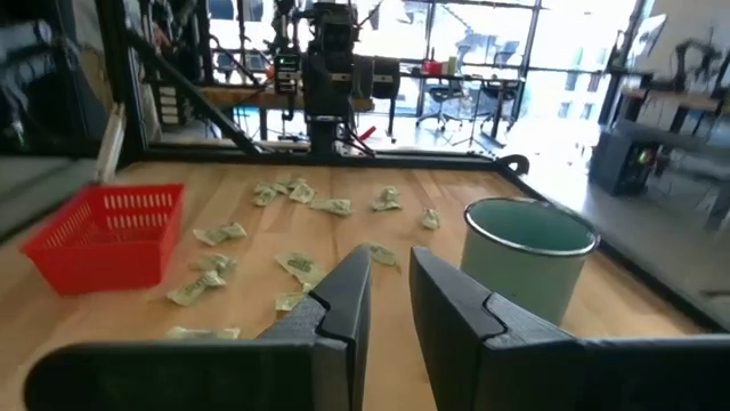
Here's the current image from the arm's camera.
The surface at 618,264 from the surface at 623,162, distance (m)? Number only. Answer: 3.21
From where the camera stands, is the surface at 527,384 or the surface at 655,143 closer? Answer: surface at 527,384
How far off is the surface at 262,190 from whoever took this picture (m)? Number only. Answer: 0.60
If I'm looking through this camera, how far away is the surface at 618,264 (m)? Number only. Answer: 0.46
Camera-wise, the surface at 559,109 or the surface at 594,204, which is closer? Answer: surface at 594,204
What's the depth to the surface at 623,162 (m)? Number only. Answer: 3.05
How long would a straight line from the surface at 262,190 to the surface at 655,143 be (m)? Number only. Answer: 3.46
